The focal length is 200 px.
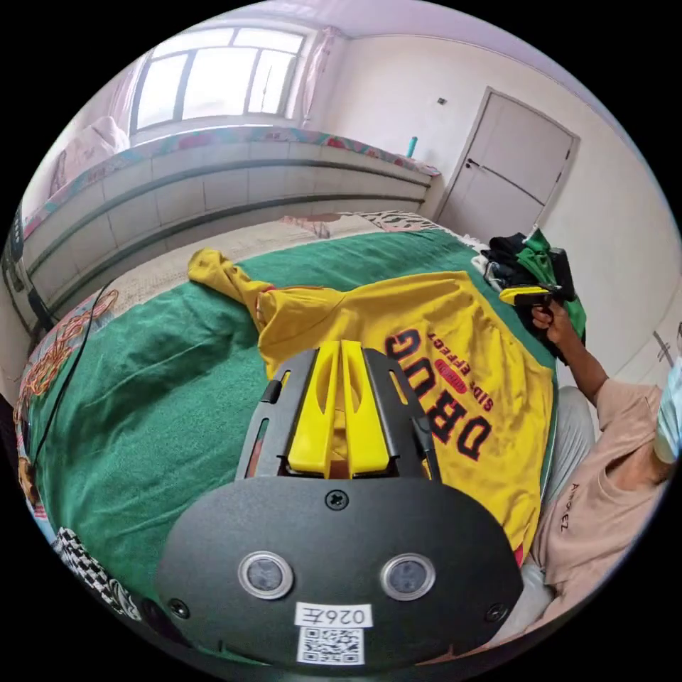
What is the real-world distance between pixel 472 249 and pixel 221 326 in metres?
1.078

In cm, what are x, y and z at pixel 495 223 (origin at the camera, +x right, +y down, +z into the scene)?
(170.4, -139.3, 159.3)

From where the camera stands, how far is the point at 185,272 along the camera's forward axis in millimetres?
338

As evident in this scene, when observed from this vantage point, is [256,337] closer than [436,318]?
Yes

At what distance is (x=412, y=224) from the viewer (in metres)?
0.806

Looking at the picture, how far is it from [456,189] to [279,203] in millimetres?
2082

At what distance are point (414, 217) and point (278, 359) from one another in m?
1.107

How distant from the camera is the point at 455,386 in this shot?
0.973ft

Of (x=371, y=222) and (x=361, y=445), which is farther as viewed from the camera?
(x=371, y=222)

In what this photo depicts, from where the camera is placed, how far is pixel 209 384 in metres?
0.232

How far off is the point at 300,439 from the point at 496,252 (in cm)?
83.6

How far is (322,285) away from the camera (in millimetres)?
368

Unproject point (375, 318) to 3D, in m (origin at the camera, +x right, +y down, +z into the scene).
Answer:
(0.056, -0.051, 0.345)

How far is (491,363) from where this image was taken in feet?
1.135

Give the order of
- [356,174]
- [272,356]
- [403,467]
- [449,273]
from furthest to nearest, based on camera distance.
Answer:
[356,174]
[449,273]
[272,356]
[403,467]

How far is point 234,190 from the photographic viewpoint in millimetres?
697

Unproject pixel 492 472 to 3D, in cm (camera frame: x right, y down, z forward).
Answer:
(21.6, 18.0, 20.8)

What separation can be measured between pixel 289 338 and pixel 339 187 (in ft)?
4.563

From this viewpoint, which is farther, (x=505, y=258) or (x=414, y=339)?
(x=505, y=258)

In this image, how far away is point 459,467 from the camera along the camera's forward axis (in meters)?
0.214

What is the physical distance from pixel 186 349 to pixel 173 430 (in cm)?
11.6

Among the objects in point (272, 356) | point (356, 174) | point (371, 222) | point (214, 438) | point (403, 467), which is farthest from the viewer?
point (356, 174)

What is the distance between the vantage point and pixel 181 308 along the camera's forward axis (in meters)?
0.262
